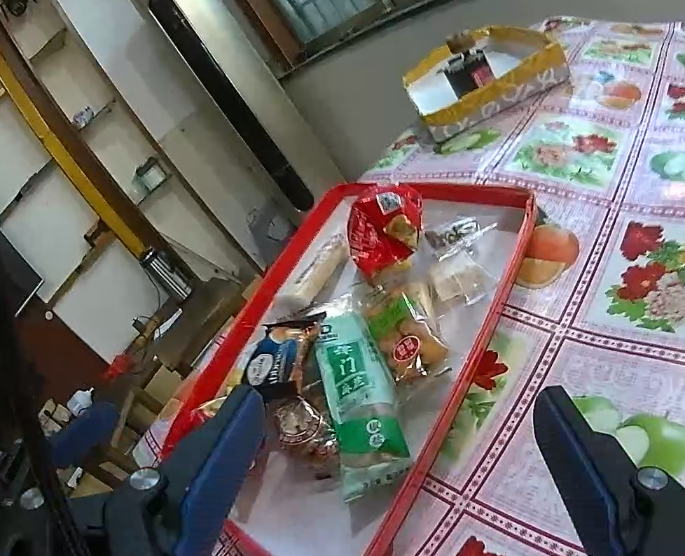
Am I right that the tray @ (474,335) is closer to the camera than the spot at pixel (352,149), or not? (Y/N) Y.
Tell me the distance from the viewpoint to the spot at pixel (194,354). The spot at pixel (194,354) sits about 130.4 centimeters away.
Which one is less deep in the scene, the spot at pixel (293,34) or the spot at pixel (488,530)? The spot at pixel (488,530) sits closer.
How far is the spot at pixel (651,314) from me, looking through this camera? Close to 21.2 centimeters.
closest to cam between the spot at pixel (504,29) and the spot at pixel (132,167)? It looks like the spot at pixel (504,29) is nearer.
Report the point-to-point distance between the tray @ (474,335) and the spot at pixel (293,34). Looks like 217.9 centimeters.
